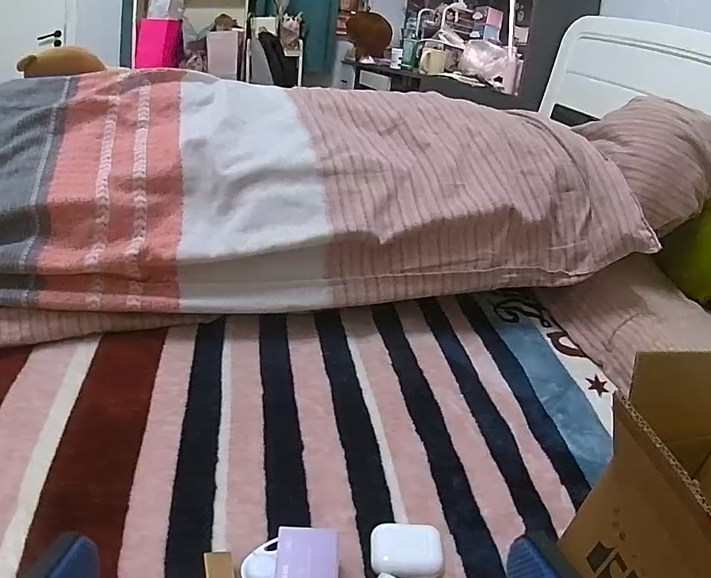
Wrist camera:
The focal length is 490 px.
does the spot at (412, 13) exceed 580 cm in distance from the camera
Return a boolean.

false

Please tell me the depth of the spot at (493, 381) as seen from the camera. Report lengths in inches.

20.3 in

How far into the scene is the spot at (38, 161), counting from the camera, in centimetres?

47.2 cm

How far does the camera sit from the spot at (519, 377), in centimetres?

53.3 cm

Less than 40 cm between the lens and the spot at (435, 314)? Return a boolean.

false

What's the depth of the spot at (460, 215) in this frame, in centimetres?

54.9 cm

